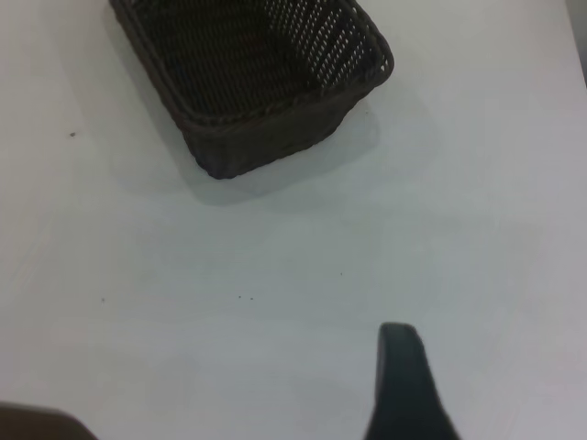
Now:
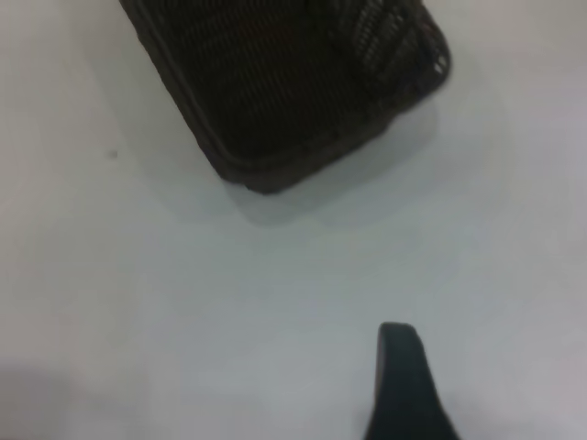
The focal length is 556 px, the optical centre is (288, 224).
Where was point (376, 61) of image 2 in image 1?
[327, 74]
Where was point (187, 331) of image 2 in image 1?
[127, 295]
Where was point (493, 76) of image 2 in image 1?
[427, 104]
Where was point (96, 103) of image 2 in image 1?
[61, 89]
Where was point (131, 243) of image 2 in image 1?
[79, 211]
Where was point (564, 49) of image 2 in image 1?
[487, 90]
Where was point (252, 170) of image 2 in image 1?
[212, 123]
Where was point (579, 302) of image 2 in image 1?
[503, 290]
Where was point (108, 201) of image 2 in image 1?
[61, 173]
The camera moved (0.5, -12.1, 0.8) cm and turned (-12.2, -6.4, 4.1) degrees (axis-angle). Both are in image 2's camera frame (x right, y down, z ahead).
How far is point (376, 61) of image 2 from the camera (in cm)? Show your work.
Same point in image 1: (327, 74)
Lens distortion: small
Without the rotation = (327, 74) rotated by (12.2, 6.4, -4.1) degrees = (380, -71)
Parallax in y = -71 - 61 = -132 px
Pixels from centre = -71 - 224 = -295 px
Depth = (focal length · move down - pixels from centre · move ahead) / parallax = (556 · (-12.1) - (-295) · 0.8) / (-132) = (-6727.6 - (-236)) / (-132) = -6491.6 / (-132) = 49.2 cm
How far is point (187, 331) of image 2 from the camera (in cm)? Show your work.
Same point in image 1: (127, 295)
Lens distortion: small
Without the rotation = (127, 295) rotated by (12.2, 6.4, -4.1) degrees = (194, 185)
Parallax in y = 185 - 331 = -146 px
Pixels from centre = 185 - 224 = -39 px
Depth = (focal length · move down - pixels from centre · move ahead) / parallax = (556 · (-12.1) - (-39) · 0.8) / (-146) = (-6727.6 - (-31.2)) / (-146) = -6696.4 / (-146) = 45.9 cm
